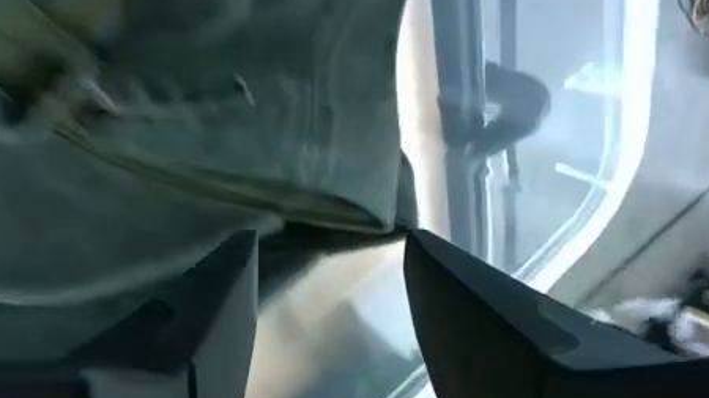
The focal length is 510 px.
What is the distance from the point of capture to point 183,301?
0.236 feet

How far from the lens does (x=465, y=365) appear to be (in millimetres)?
84

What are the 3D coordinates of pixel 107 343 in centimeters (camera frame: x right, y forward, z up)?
(-3.0, 6.0, -1.8)

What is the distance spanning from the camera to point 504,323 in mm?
72

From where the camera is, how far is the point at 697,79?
6.340 ft

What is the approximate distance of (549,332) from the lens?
0.227 ft

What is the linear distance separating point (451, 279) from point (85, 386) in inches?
2.48

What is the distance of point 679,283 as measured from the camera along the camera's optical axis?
8.791 ft

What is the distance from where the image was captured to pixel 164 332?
6.3cm

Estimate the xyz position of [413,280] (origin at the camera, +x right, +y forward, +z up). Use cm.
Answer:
(1.1, 10.4, -1.6)

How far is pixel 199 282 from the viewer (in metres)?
0.078

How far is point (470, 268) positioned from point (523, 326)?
2.1cm

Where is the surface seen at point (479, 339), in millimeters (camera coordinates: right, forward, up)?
(18, 79, -21)

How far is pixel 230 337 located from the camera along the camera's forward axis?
7.5 centimetres

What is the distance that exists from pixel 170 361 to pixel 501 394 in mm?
45
